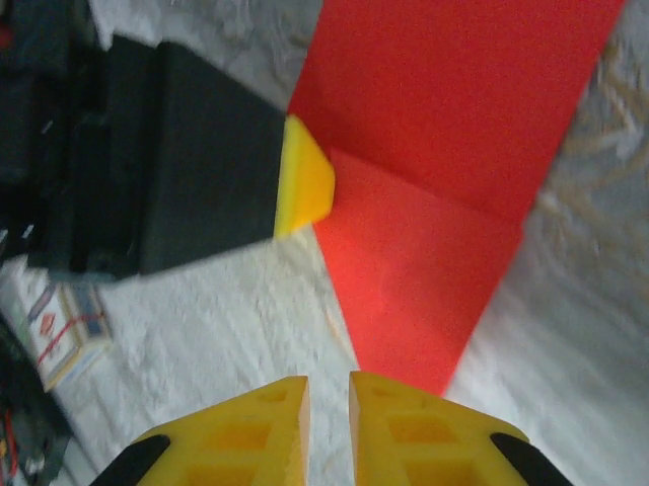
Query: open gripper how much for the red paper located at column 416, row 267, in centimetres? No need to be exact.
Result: 6 centimetres
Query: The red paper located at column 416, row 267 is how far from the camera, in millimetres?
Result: 135 millimetres
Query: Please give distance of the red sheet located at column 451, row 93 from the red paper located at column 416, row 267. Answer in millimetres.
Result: 58 millimetres
